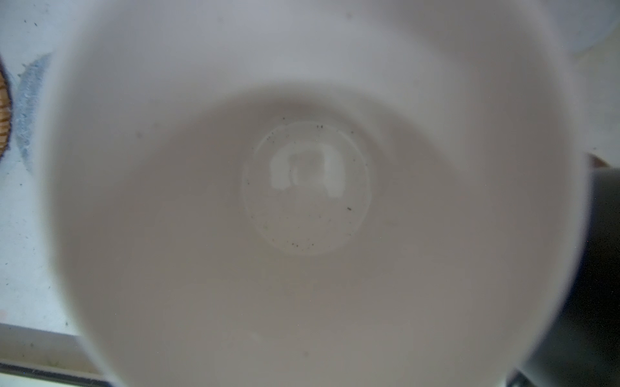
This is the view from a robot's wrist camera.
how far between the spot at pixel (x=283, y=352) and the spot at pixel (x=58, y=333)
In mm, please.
199 millimeters
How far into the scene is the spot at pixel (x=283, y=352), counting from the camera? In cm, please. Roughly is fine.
7 centimeters
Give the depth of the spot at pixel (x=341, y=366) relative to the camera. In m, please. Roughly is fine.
0.06 meters
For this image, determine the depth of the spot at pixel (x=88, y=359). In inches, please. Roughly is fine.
6 inches
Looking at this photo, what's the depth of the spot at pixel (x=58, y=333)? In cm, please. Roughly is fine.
16 centimeters
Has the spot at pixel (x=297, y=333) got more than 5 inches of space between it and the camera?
no
